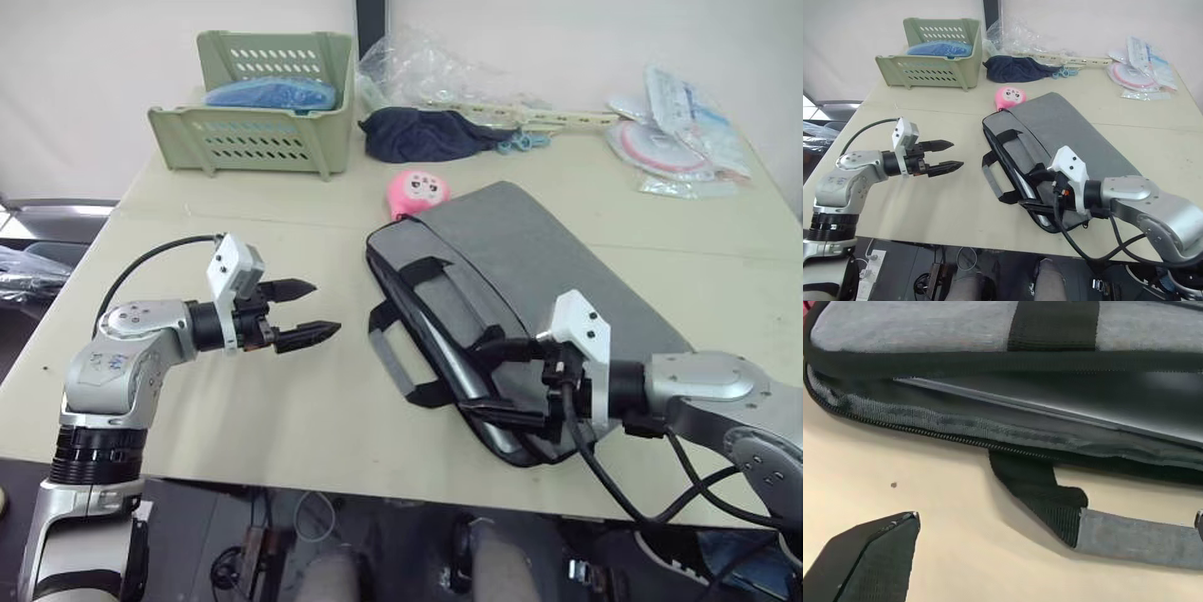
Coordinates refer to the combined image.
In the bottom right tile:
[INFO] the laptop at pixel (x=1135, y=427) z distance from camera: 19 cm
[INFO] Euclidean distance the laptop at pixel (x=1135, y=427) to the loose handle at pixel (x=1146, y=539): 5 cm
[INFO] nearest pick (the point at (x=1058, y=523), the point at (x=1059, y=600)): The point at (x=1059, y=600)
